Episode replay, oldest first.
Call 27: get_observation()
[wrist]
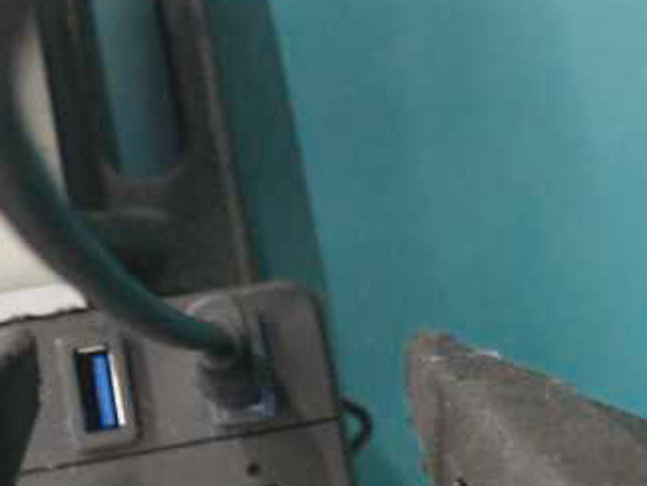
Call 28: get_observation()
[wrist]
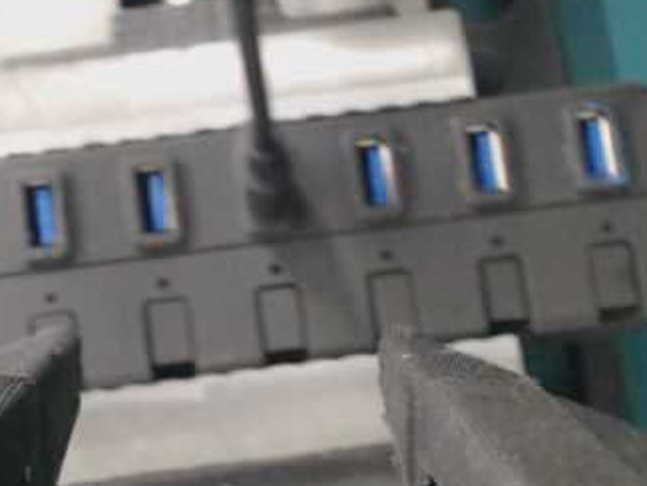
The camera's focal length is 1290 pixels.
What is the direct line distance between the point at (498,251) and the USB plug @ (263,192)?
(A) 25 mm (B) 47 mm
B

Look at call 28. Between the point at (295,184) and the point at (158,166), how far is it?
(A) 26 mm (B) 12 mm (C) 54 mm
A

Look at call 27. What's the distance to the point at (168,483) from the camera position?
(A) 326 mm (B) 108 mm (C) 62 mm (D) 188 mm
D

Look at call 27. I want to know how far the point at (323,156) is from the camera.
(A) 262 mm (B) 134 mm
A

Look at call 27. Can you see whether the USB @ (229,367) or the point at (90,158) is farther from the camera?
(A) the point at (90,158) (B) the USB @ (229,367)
A

